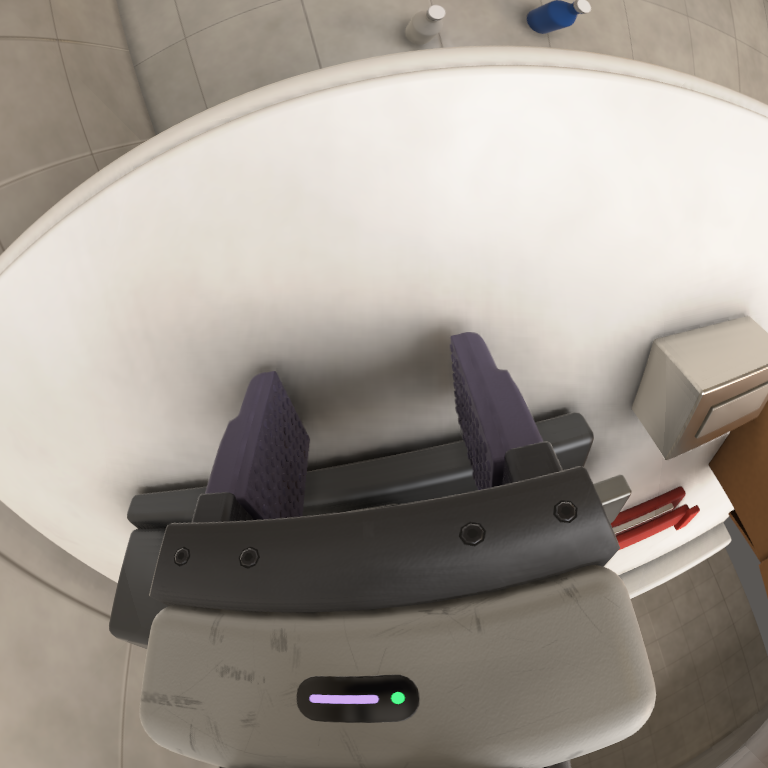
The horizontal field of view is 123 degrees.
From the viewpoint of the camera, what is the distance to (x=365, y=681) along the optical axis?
0.041 metres

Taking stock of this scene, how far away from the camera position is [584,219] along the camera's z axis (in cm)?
10.1

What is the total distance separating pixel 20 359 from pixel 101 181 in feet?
0.336

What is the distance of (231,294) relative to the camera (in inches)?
4.35

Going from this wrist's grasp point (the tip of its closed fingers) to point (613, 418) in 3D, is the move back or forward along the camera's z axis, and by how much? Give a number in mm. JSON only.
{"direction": "forward", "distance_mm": 43}

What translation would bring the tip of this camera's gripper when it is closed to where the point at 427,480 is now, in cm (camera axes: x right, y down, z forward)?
(2.3, 3.9, 2.0)

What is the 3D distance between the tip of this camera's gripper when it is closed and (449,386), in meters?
0.035

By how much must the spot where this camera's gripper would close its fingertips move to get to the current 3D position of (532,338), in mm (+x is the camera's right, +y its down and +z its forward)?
(63, -21, 2)

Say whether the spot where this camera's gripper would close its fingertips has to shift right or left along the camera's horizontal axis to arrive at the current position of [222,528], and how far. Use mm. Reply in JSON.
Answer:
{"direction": "left", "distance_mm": 31}

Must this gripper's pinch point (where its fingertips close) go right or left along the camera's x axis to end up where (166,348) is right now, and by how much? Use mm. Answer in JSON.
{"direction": "left", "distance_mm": 80}

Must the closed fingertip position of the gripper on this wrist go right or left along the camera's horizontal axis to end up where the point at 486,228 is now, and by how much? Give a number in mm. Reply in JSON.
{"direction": "right", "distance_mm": 37}

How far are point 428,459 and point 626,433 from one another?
134 mm

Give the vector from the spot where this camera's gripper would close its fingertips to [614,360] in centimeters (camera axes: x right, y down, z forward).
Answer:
(11.3, -1.4, 1.4)

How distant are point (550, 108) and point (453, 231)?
0.171ft

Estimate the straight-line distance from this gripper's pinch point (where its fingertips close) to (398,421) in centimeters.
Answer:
3.1

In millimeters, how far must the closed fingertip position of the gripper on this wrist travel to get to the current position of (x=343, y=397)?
19

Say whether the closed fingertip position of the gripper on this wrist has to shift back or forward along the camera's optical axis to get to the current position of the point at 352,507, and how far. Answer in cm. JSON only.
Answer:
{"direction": "forward", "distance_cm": 2.7}

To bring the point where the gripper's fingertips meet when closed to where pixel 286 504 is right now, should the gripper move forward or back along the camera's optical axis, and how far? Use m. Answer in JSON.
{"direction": "back", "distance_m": 0.026}

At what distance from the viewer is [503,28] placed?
0.546 m

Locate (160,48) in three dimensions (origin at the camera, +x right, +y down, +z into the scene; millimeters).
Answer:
(-561, -843, 487)
